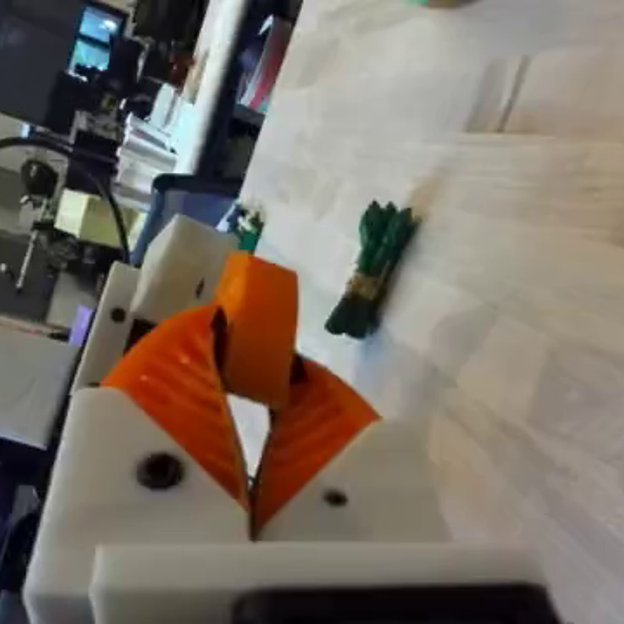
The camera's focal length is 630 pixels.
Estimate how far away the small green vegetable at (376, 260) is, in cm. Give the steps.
Physical size ≈ 9.6 cm
Opposite edges: (351, 336), (395, 204)
Apparent size = √((395 - 351)² + (336 - 204)²) = 139 px
Distance from the camera = focal length × physical size / apparent size = 630 × 9.6 / 139 = 43.5 cm
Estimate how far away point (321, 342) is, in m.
0.524
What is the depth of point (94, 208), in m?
2.498
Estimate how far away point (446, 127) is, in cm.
42.2
